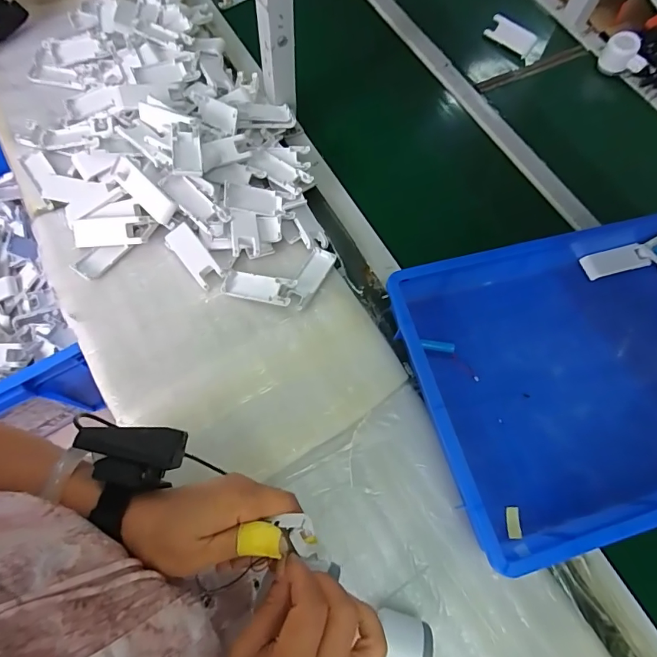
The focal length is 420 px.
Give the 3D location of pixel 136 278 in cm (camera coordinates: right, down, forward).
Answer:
(-27.3, -7.1, 60.2)

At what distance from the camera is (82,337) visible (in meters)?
0.577

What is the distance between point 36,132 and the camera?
2.173ft

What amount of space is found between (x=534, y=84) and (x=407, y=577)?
3.012ft

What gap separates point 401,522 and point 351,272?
34.3 cm

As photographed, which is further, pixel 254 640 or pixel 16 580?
pixel 254 640

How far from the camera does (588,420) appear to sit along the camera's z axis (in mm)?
568

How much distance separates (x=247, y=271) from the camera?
0.621 meters

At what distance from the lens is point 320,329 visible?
0.586m

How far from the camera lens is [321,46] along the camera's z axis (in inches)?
34.22

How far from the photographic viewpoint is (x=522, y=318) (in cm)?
61.3

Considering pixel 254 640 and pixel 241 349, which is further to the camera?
pixel 241 349

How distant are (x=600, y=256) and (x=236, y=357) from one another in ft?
1.866

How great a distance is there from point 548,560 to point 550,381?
24.0 centimetres

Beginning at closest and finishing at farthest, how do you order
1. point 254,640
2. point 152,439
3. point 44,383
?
point 254,640, point 152,439, point 44,383

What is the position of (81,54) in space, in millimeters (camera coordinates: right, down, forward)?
(-420, -466, 718)

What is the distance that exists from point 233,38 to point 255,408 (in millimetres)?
691

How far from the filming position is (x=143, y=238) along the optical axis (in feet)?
2.005

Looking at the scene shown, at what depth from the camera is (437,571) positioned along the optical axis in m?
0.489

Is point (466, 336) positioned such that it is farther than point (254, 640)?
Yes

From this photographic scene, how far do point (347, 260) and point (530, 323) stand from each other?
0.923ft

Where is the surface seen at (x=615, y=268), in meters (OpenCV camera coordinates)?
(0.444, -0.092, 0.651)

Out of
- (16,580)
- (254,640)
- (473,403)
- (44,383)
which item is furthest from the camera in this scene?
(44,383)
